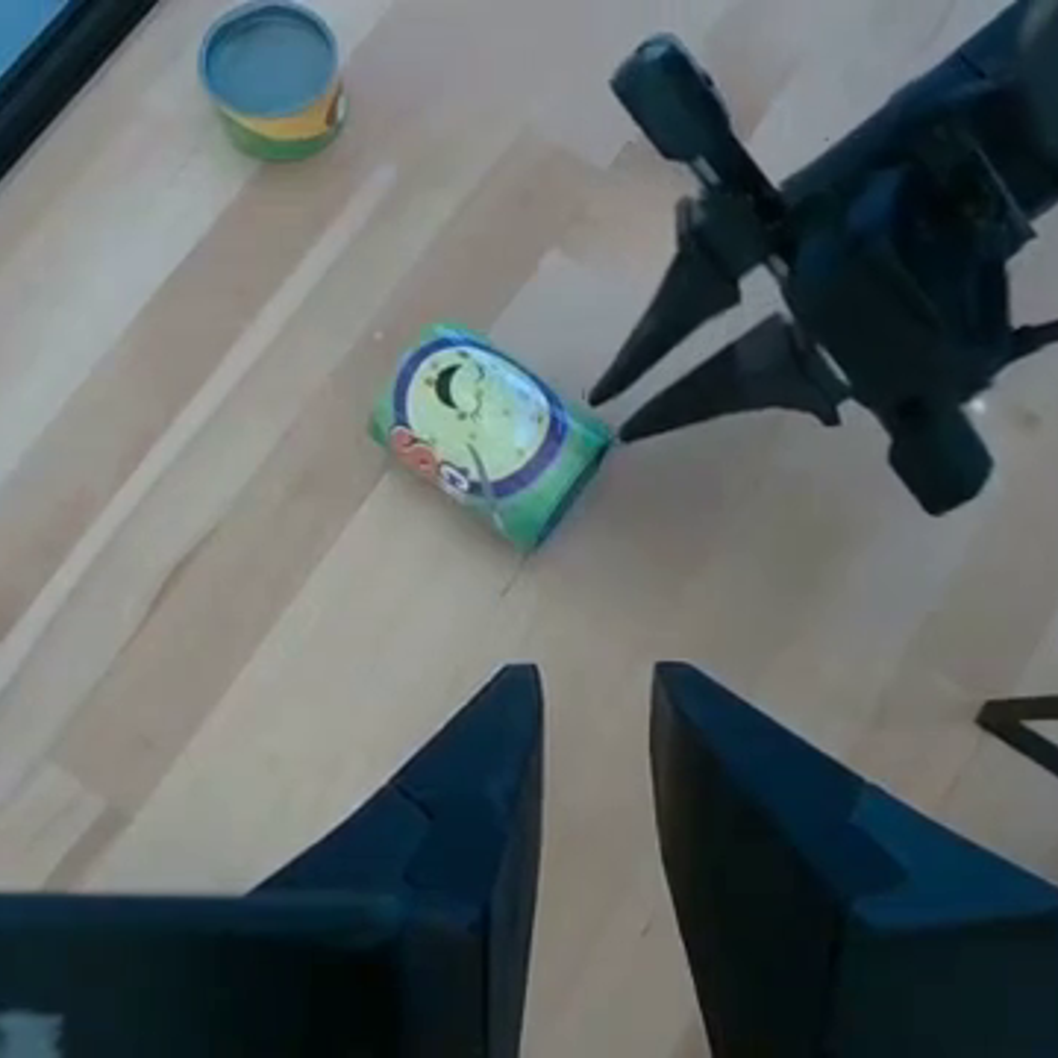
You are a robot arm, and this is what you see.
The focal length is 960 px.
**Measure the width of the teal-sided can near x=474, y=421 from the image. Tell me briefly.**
58 millimeters

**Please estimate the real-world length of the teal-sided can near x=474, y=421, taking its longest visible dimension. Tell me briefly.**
Around 87 millimeters long.

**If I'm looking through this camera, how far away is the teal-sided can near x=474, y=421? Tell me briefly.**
Close to 371 millimeters.

